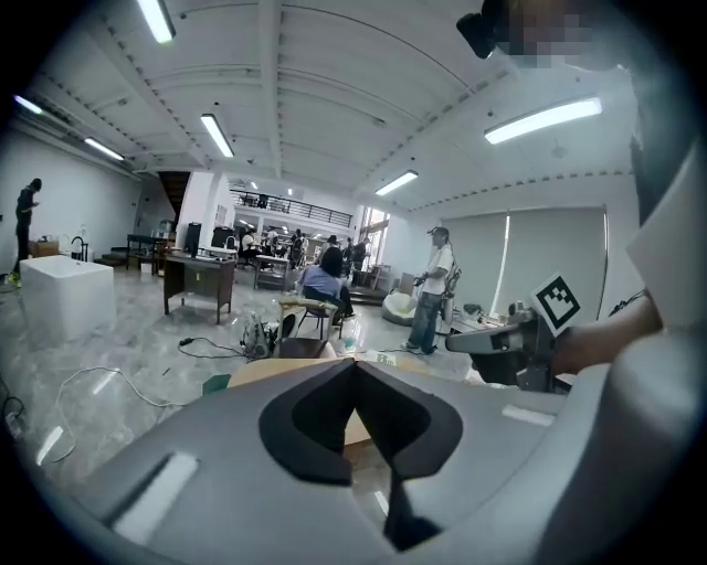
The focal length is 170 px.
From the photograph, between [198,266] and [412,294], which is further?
[412,294]

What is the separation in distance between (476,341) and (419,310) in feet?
6.85

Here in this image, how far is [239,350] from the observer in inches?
53.79

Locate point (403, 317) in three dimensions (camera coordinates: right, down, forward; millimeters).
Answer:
(1007, 739, 3136)

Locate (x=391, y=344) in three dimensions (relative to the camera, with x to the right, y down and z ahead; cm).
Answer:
(56.0, 93.2, 224.8)

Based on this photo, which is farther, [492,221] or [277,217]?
[277,217]

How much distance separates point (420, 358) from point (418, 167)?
311.2 cm

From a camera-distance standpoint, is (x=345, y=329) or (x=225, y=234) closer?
(x=345, y=329)

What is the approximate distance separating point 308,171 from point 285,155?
0.73 m

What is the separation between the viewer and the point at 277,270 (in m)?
4.17

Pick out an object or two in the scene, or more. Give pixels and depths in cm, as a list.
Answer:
- tabletop (253, 371): 63.9 cm

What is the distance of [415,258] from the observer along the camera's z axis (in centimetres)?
449.4

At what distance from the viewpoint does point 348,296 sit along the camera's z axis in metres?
2.26

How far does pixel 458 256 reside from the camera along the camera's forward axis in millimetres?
3366

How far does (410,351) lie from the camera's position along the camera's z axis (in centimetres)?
216.3

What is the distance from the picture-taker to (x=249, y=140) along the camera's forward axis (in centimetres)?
222.5

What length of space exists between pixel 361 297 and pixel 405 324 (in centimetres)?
159.3

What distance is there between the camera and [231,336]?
1555 mm
